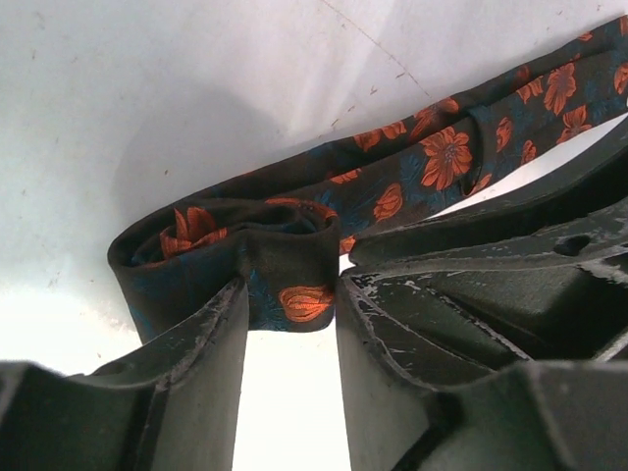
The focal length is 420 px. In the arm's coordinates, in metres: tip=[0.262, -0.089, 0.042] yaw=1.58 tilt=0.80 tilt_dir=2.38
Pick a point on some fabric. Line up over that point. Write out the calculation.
Fabric: pixel (264, 228)
Where the gripper would land: (285, 286)
Error right in the image ≈ -0.007 m
Error up in the image ≈ 0.022 m
Image right, in the arm's axes = (cos(yaw), sin(yaw)) = (cos(1.58), sin(1.58)) = (-0.009, 1.000)
Image up, in the arm's axes = (-sin(yaw), cos(yaw)) = (-1.000, -0.009)
Move = error right × image right + error up × image up = -0.007 × (-0.009, 1.000) + 0.022 × (-1.000, -0.009) = (-0.022, -0.007) m
Goal = tip + move = (0.262, -0.089) + (-0.022, -0.007) = (0.240, -0.096) m
Distance to move = √((-0.022)² + (-0.007)²) = 0.023 m
Lined up already (within 0.02 m)? 0.023 ≥ 0.02, so no
